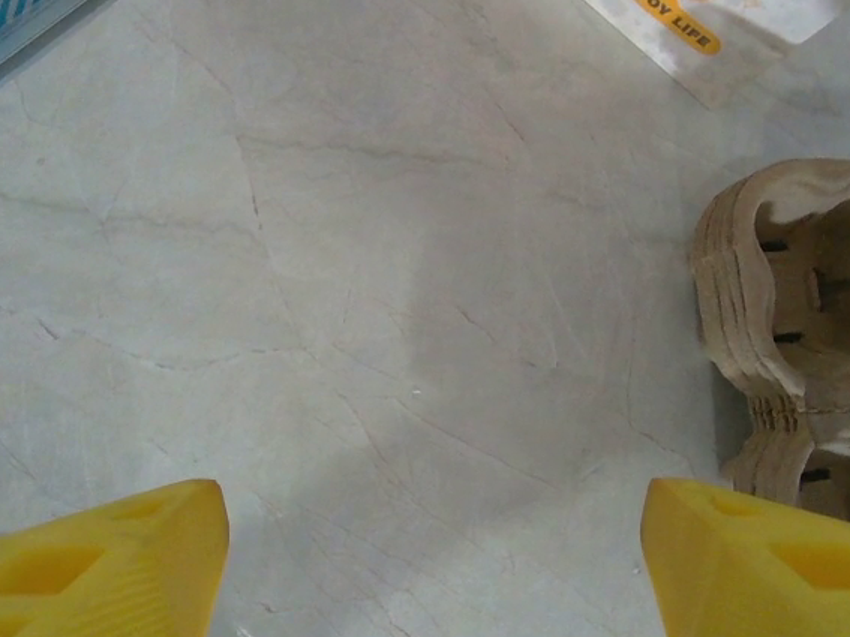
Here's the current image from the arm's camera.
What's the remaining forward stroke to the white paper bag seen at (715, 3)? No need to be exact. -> The remaining forward travel before the fingers are even with the white paper bag seen at (715, 3) is 10 inches.
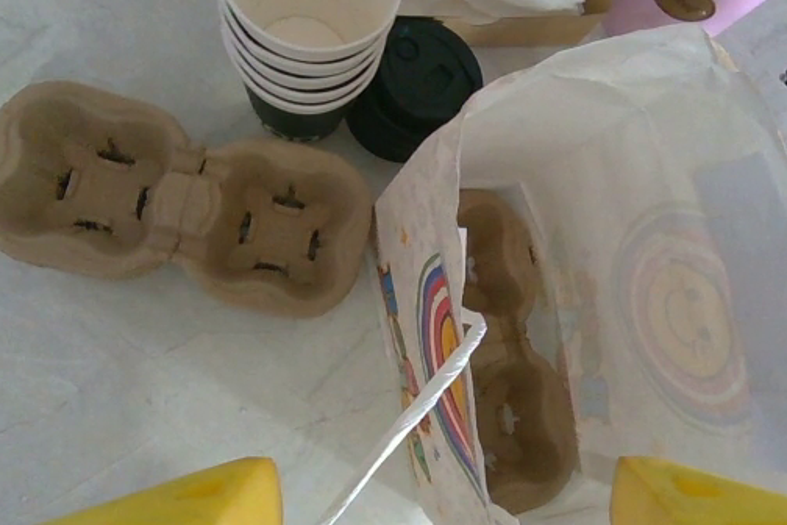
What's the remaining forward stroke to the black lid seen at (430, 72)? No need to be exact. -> The remaining forward travel before the fingers are even with the black lid seen at (430, 72) is 14 inches.
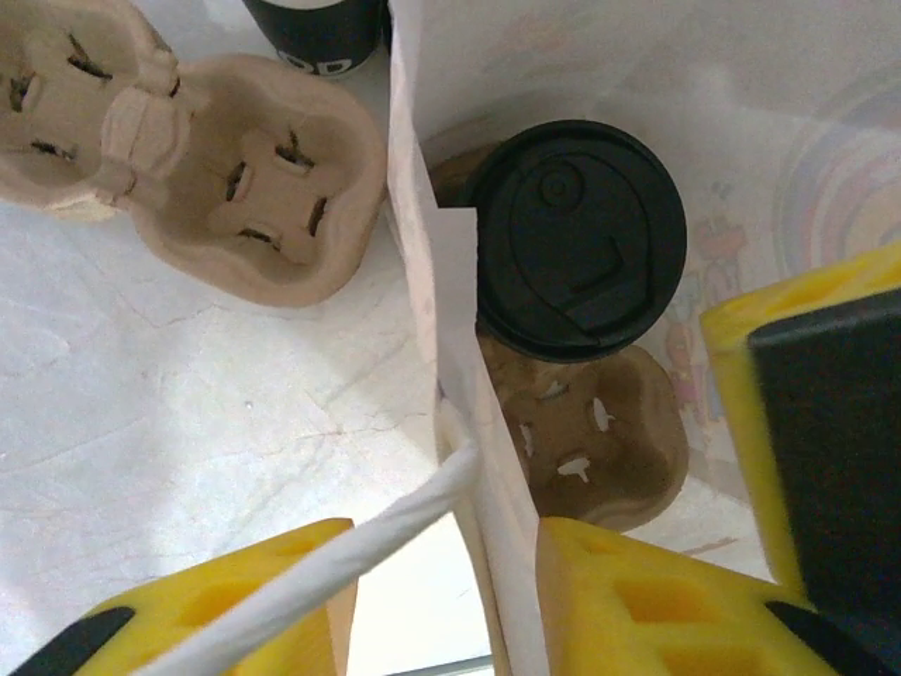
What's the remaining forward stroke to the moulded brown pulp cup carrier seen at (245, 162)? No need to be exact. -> The remaining forward travel before the fingers are even with the moulded brown pulp cup carrier seen at (245, 162) is 9 inches.
